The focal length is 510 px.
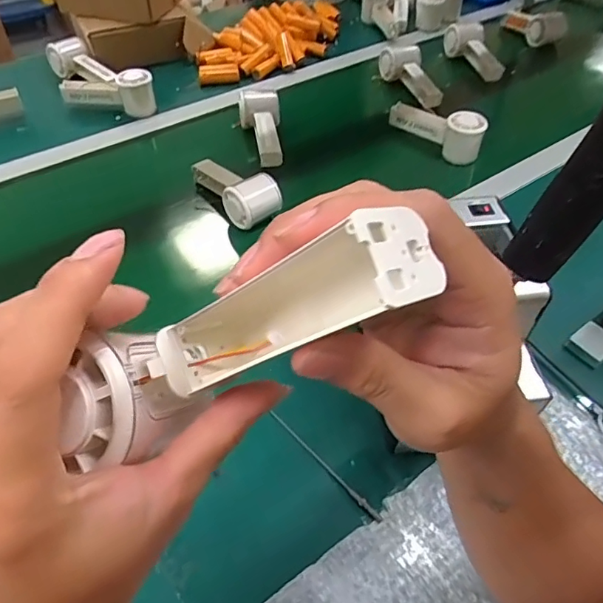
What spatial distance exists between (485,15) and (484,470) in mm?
1375

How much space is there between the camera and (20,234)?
0.789 metres

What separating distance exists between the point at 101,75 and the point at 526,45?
0.875 metres

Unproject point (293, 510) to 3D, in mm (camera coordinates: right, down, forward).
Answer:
(-7, 179, 441)

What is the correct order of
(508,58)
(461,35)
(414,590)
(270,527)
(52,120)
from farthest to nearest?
(508,58), (461,35), (52,120), (270,527), (414,590)

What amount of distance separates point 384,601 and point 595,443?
0.241 metres

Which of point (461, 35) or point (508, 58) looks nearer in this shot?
point (461, 35)

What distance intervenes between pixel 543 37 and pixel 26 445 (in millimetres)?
1210

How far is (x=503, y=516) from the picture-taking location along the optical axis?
267 millimetres

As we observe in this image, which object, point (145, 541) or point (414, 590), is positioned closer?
point (145, 541)

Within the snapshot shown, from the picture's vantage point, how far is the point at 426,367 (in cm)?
18.0

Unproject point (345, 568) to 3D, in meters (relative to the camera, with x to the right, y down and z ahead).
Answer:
(0.035, 0.210, 0.404)

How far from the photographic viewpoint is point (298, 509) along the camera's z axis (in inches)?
17.39

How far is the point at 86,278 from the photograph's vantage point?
0.143 meters

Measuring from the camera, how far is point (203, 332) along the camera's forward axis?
0.695 feet

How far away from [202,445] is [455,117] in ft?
2.315

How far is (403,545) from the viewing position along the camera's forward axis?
1.366 ft

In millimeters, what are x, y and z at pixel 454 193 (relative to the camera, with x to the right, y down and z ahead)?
(237, -167, 797)

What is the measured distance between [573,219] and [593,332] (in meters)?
0.309

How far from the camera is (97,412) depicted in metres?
0.182

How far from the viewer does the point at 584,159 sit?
0.905ft

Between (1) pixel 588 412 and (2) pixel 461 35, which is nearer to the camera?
(1) pixel 588 412

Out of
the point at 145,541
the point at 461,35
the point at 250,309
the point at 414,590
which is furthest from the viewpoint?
the point at 461,35
